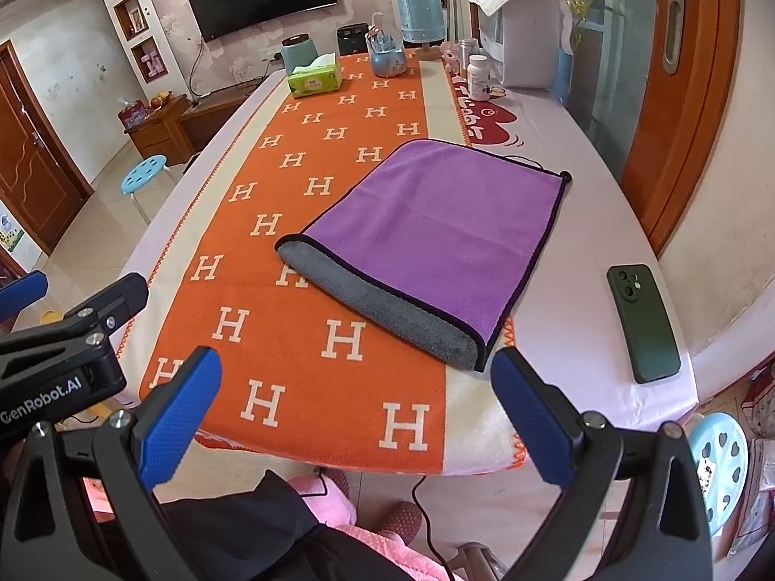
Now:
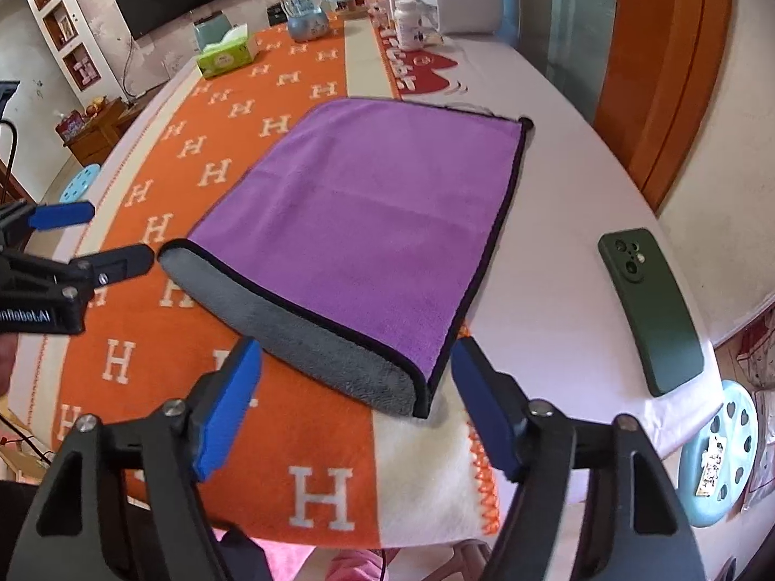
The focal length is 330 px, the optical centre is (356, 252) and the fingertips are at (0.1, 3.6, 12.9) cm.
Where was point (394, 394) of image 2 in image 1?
[464, 354]
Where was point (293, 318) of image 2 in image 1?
[396, 299]
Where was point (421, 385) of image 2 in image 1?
[482, 348]
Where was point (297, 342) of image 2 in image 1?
[398, 316]
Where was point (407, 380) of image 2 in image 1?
[473, 344]
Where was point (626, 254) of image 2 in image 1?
[626, 281]
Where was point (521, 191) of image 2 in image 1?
[556, 229]
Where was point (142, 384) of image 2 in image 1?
[257, 343]
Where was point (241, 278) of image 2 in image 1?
[353, 269]
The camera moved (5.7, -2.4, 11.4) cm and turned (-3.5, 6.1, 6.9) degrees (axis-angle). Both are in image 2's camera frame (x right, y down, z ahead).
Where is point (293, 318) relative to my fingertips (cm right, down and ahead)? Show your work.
Same point in image 1: (396, 299)
Lens distortion: small
With the camera's turn undone = (396, 299) rotated by (3.5, -6.1, -6.9) degrees = (365, 275)
Shift in x = 365 - 293 = 72 px
Pixels from centre = 365 - 356 = 9 px
Depth = (focal length * move right - pixels from centre * move ahead) / shift = (330 * 5.7 - 9 * 11.4) / 72 = (1881 - 102.6) / 72 = 1778.4 / 72 = 24.7 cm
Right of the camera ~ -4.8 cm
Down from the camera ~ 5.1 cm
Offset = (right, down, depth) - fingertips = (-4.8, 5.1, 24.7) - (0.1, 3.6, 12.9) = (-4.9, 1.5, 11.8) cm
If I closed now, would that point be between the fingertips? no
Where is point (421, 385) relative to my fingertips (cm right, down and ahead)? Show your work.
Same point in image 1: (482, 348)
Lens distortion: small
With the camera's turn undone = (482, 348) rotated by (3.5, -6.1, -6.9) degrees = (451, 311)
Shift in y = 311 - 385 = -74 px
Pixels from centre = 311 - 252 = 59 px
Depth = (focal length * move down - pixels from centre * move ahead) / shift = (330 * (-2.4) - 59 * 11.4) / (-74) = (-792 - 672.6) / (-74) = -1464.6 / (-74) = 19.8 cm
Right of the camera ~ 4.2 cm
Down from the camera ~ 8.5 cm
Offset = (right, down, depth) - fingertips = (4.2, 8.5, 19.8) - (0.1, 3.6, 12.9) = (4.1, 4.9, 6.9) cm
If I closed now, would that point be between the fingertips? no
